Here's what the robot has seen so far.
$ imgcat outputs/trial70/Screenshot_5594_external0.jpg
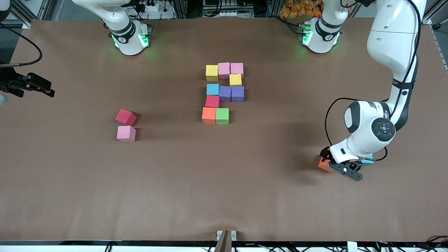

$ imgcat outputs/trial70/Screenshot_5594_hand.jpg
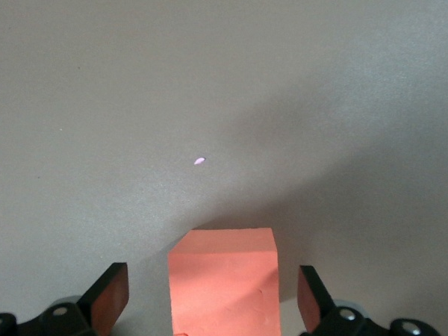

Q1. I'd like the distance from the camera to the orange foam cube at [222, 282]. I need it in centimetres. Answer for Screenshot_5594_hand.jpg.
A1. 16.3

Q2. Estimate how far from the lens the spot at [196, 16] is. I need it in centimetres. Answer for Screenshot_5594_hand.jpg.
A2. 22.2

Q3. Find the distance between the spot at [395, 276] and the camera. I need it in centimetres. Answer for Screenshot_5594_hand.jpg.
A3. 21.0

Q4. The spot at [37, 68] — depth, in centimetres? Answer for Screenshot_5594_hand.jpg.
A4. 23.5

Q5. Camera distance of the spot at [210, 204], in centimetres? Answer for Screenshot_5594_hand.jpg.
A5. 22.3

